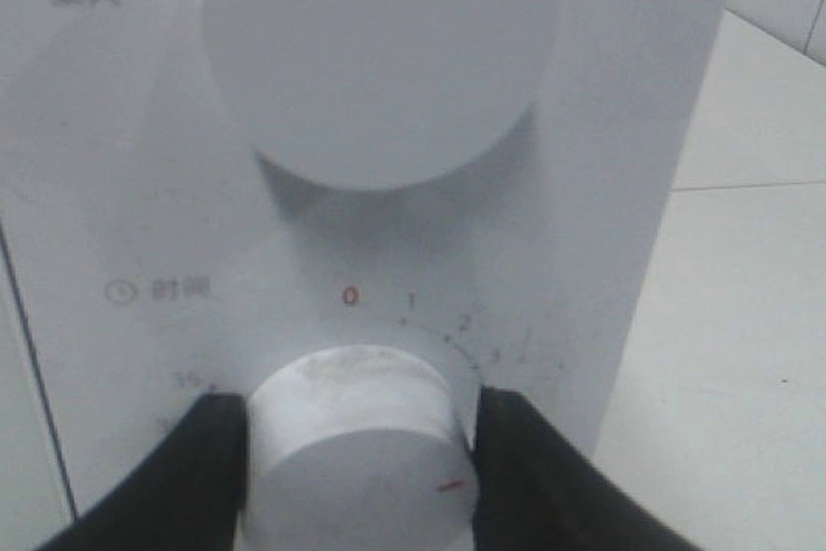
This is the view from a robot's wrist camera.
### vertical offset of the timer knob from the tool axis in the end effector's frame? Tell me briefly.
Around 0.008 m up, I think.

